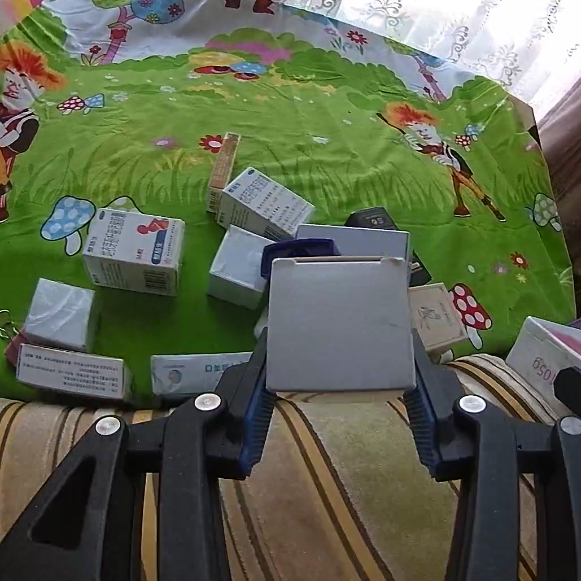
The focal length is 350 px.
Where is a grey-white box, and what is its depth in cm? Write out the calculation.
Location: (339, 314)
Opposite edges: (268, 328), (410, 328)
Size in pixels = 410 - 268 = 142 px
Actual size ≈ 3.9 cm
Depth = focal length * actual size / size in pixels = 350 * 3.9 / 142 = 9.6 cm
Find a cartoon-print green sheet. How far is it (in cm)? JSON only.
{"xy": [104, 95], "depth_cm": 32.1}
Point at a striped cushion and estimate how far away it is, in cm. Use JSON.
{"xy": [339, 503], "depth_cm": 12.8}
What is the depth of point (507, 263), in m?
0.413
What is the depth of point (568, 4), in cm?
62.9
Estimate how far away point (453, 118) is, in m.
0.599
